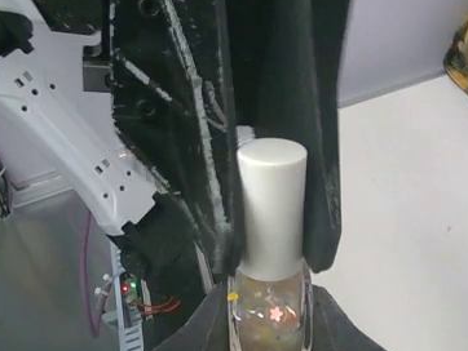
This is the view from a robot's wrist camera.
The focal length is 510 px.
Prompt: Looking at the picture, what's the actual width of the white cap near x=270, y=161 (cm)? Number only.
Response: 1.4

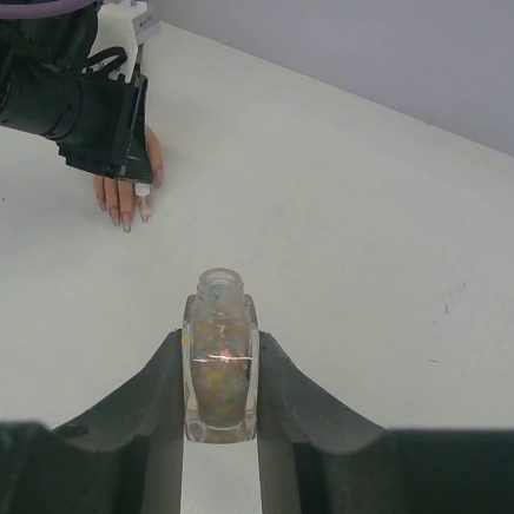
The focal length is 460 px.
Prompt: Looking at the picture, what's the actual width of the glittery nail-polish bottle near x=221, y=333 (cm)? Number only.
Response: 2.0

